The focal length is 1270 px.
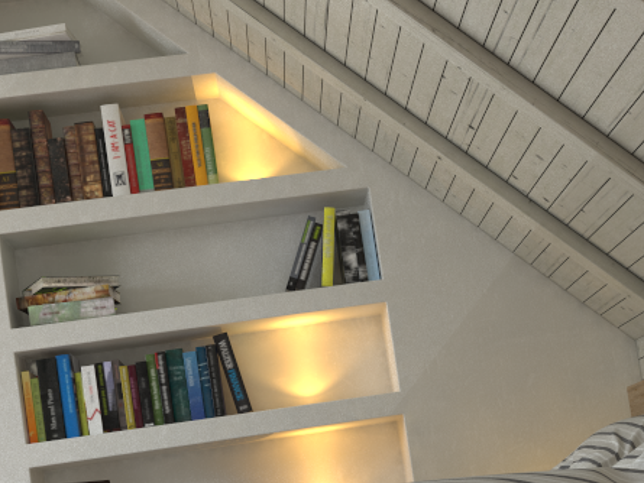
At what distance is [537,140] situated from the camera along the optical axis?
9.31 ft

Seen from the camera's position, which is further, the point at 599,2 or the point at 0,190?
the point at 0,190

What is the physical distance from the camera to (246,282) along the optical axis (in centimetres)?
380

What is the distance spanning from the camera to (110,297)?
361cm

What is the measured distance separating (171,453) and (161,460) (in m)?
0.04

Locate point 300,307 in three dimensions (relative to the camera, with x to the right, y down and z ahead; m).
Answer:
(-0.06, 0.19, 3.59)

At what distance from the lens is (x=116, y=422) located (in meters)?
3.54

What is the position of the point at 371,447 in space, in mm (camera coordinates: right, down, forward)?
(144, 605, 3702)

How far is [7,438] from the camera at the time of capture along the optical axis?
11.4ft

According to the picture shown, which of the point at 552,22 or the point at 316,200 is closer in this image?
the point at 552,22

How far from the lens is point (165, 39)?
149 inches

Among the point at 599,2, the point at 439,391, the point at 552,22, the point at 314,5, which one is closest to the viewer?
the point at 599,2

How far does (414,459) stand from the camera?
3.50 meters

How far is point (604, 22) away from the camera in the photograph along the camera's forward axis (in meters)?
2.22

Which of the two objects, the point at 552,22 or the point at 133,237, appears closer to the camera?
the point at 552,22

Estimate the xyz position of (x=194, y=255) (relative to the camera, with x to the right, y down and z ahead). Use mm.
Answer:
(-375, 45, 3817)

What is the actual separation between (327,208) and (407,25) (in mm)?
1083

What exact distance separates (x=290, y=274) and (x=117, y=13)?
899mm

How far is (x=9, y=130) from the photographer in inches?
146

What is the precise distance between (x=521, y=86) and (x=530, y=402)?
4.02 feet

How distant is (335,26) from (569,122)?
0.71 meters

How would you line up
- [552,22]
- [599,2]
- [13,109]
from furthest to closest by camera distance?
[13,109], [552,22], [599,2]

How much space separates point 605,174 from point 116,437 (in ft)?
5.19
